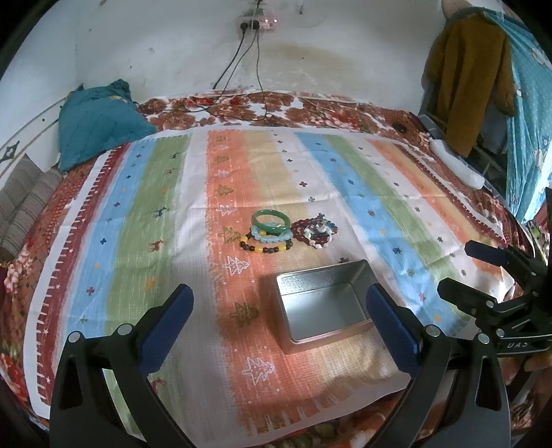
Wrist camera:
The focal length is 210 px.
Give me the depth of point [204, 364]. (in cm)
21.4 cm.
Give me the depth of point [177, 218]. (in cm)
38.0 cm.
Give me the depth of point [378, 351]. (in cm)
24.6 cm.
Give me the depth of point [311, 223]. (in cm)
42.1 cm.
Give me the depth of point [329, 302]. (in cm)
30.3 cm.
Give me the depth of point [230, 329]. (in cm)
25.4 cm.
